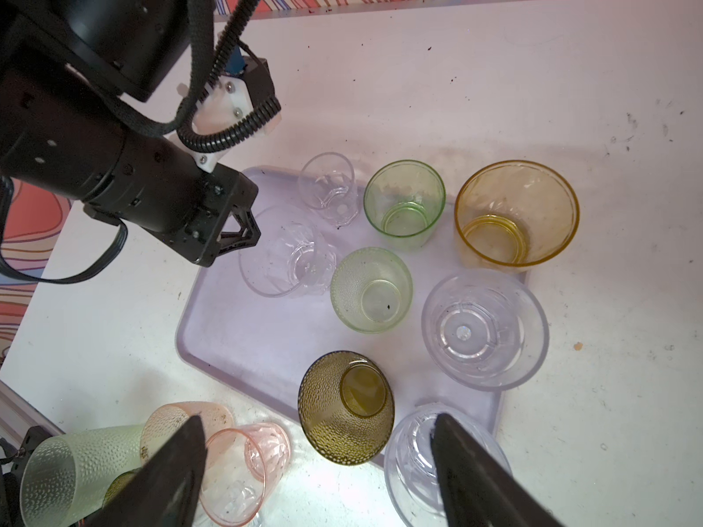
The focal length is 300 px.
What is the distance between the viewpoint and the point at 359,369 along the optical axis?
32.0cm

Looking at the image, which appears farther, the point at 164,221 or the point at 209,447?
the point at 209,447

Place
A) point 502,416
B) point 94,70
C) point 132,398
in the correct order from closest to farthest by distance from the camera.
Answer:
1. point 94,70
2. point 502,416
3. point 132,398

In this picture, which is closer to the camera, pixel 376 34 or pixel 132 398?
pixel 132 398

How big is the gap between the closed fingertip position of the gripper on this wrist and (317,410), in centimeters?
18.4

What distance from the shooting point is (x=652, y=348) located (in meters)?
0.290

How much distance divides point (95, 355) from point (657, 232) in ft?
2.296

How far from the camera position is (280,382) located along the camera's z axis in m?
0.342

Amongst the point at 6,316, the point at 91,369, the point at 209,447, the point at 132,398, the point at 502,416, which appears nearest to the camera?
the point at 209,447

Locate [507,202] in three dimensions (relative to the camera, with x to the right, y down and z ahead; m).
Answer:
(0.149, -0.056, 0.309)

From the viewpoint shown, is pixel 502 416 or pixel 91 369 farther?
pixel 91 369

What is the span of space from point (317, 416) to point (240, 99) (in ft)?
0.814

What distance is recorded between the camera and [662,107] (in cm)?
33.7

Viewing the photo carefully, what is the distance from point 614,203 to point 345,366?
0.304m

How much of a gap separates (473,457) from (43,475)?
43.4 centimetres

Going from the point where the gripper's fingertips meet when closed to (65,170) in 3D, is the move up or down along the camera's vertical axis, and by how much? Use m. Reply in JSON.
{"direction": "up", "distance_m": 0.092}

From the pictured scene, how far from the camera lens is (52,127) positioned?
115mm

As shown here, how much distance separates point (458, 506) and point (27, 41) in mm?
212

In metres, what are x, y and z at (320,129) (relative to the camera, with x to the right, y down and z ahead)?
(-0.046, -0.178, 0.419)

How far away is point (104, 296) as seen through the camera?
43.3 cm

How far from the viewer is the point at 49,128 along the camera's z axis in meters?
0.114

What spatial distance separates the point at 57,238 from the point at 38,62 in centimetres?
57.0

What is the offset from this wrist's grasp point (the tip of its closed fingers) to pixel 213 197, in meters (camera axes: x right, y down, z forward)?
(-0.082, -0.092, 0.100)

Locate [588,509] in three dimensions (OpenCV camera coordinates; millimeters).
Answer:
(192, 189, 271)

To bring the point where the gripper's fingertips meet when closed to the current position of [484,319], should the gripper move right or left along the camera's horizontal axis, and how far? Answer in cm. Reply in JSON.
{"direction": "right", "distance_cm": 14.2}

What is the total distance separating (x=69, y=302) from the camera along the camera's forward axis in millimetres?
448

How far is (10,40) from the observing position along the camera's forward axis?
3.76 inches
